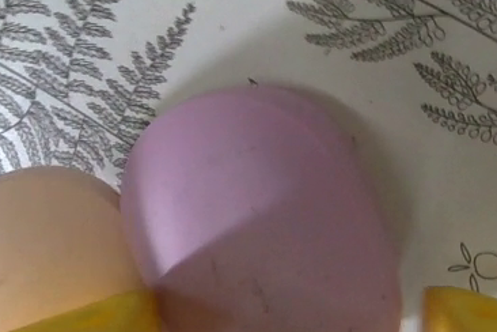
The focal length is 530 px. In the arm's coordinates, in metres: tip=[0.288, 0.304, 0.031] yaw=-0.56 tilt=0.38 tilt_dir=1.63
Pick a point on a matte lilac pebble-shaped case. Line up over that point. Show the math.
Matte lilac pebble-shaped case: pixel (258, 236)
Where the gripper would land: (291, 314)
Gap right in the picture ~ -0.004 m
Gap up in the picture ~ 0.015 m
Picture right, in the arm's axes = (cos(yaw), sin(yaw)) = (cos(-0.56), sin(-0.56)) = (0.847, -0.531)
Picture up, in the arm's axes = (-sin(yaw), cos(yaw)) = (0.531, 0.847)
Move = gap right * picture right + gap up * picture up = -0.004 * (0.847, -0.531) + 0.015 * (0.531, 0.847) = (0.005, 0.015) m
Goal = tip + move = (0.288, 0.304) + (0.005, 0.015) = (0.293, 0.319) m
Distance to move = sqrt(0.005**2 + 0.015**2) = 0.016 m
Lined up already (within 0.02 m)? 0.016 < 0.02, so yes
